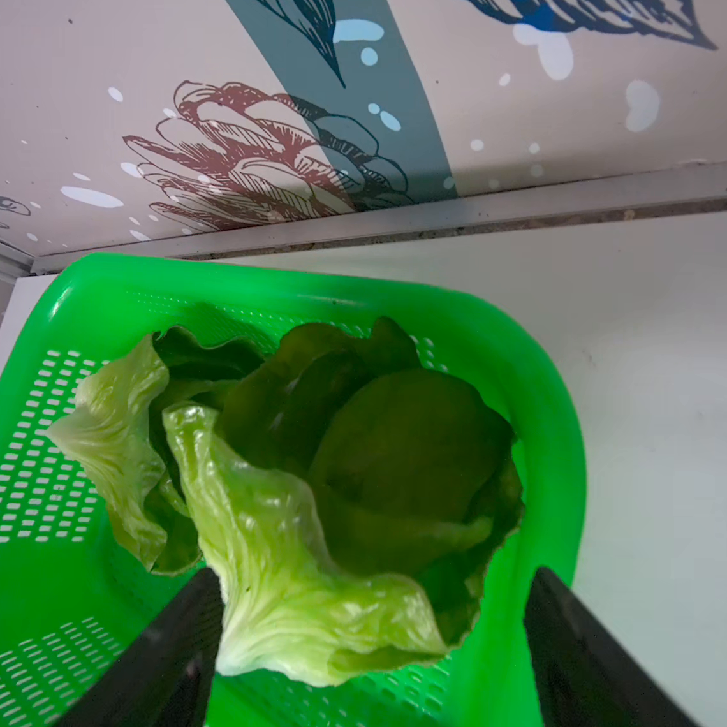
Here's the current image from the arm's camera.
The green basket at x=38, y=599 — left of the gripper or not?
Yep

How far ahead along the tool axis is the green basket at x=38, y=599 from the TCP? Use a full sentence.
Projected onto the approach axis, the distance from the fingertips to the green basket at x=38, y=599 comes to 0.133 metres.

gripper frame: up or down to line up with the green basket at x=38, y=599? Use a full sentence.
To aim directly at the green basket at x=38, y=599, the end effector must shift, in its own frame, down.

